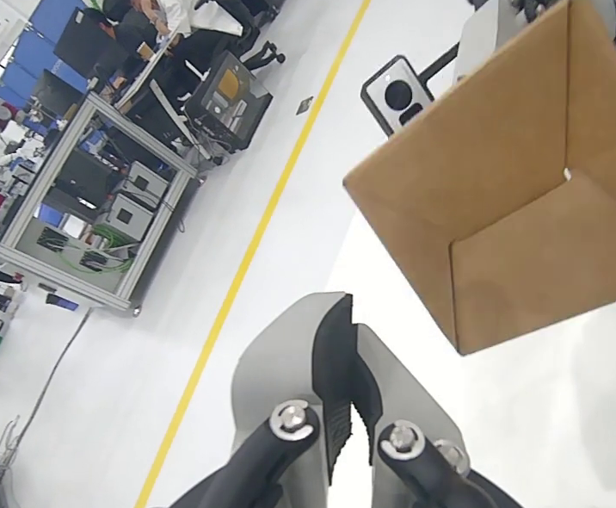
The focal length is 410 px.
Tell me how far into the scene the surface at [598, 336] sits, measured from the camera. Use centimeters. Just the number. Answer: 34.9
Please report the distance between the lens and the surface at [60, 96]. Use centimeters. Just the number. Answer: 334.3
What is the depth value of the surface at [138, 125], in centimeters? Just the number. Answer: 325.8
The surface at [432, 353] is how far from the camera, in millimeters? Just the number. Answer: 464
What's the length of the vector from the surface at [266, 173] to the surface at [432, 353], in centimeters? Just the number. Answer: 232.4
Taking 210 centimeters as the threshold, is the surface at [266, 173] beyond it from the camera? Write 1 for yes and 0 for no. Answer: 1
